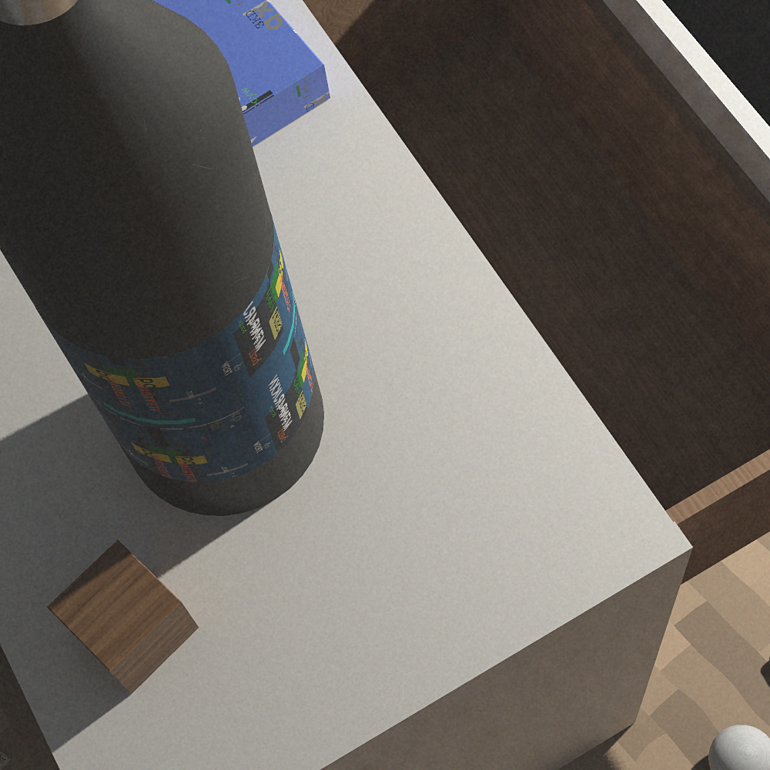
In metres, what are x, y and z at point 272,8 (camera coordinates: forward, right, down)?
(0.728, -0.054, -0.179)

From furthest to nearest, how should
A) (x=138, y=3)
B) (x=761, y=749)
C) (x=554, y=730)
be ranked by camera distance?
1. (x=761, y=749)
2. (x=554, y=730)
3. (x=138, y=3)

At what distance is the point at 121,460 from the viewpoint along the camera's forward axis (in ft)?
2.189

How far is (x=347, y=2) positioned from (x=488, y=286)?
0.242m

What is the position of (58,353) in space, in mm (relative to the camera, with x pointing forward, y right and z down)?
(692, -148, -14)

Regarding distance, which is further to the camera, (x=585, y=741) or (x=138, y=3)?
(x=585, y=741)

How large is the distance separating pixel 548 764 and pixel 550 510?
30.1cm

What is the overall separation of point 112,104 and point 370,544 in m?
0.273

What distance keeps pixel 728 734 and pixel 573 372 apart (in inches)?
9.35

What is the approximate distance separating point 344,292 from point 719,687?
400 mm

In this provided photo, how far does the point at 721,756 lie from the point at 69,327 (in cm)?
53.9

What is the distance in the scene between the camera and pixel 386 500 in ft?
2.132

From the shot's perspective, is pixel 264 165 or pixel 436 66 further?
pixel 436 66

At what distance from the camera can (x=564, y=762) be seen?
0.915m

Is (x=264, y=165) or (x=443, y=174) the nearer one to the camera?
(x=264, y=165)

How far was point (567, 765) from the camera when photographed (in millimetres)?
924

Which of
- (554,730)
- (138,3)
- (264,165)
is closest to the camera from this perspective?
(138,3)

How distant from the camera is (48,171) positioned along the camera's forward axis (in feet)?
1.406

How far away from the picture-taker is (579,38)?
0.836 metres

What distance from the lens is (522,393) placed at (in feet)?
2.185

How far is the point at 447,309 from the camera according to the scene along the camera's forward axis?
0.686 meters

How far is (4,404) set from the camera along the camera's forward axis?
2.240 ft

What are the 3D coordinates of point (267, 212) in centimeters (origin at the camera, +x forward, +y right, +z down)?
(51.5, -4.0, -5.8)
